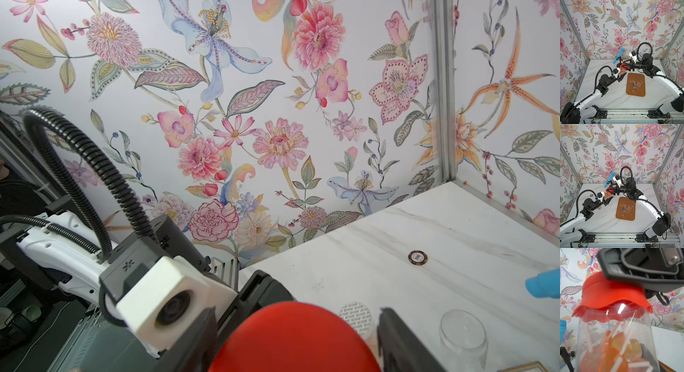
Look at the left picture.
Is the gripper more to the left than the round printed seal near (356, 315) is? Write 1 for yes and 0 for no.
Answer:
1
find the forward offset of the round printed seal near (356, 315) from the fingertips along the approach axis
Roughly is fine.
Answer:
It's 20 centimetres.
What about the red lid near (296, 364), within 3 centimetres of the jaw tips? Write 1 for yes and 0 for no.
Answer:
1
